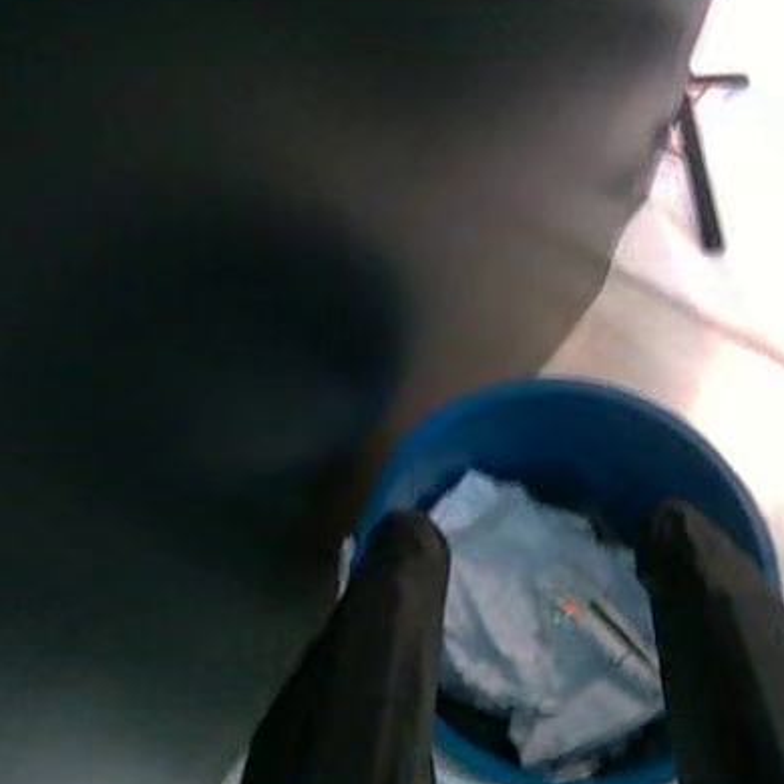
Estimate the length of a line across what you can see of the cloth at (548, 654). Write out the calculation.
Actual span: about 19.2 cm
Endpoints: (541, 506), (554, 765)
Apparent span = sqrt((554 - 541)^2 + (765 - 506)^2) = 259 px
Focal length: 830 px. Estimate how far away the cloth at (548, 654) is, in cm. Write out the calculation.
Depth = focal length * actual span / apparent span = 830 * 19.2 / 259 = 61.5 cm
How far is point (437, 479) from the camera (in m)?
0.614
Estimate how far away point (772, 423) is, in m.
0.877
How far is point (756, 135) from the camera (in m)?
1.080
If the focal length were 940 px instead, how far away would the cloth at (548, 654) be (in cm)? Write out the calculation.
Depth = focal length * actual span / apparent span = 940 * 19.2 / 259 = 69.7 cm
